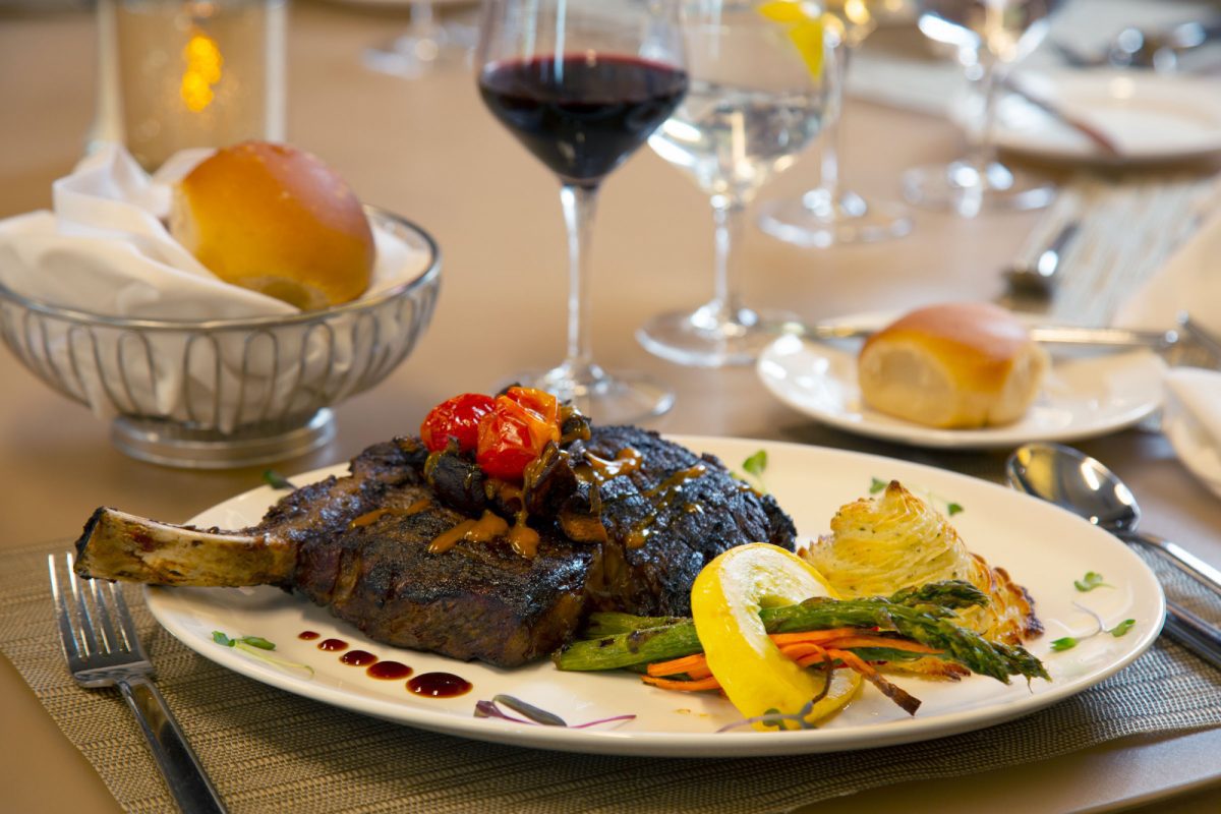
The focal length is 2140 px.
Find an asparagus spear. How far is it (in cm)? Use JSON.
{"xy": [822, 619], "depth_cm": 64.6}
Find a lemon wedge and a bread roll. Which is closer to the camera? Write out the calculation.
Lemon wedge: at (750, 638), depth ~ 64.4 cm
Bread roll: at (275, 225), depth ~ 84.5 cm
Depths: 64.4 < 84.5
Closer: lemon wedge
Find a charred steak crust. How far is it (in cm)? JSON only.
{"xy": [468, 579], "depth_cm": 67.9}
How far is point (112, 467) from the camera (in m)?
0.878
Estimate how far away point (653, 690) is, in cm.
66.8
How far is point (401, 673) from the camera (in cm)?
67.7
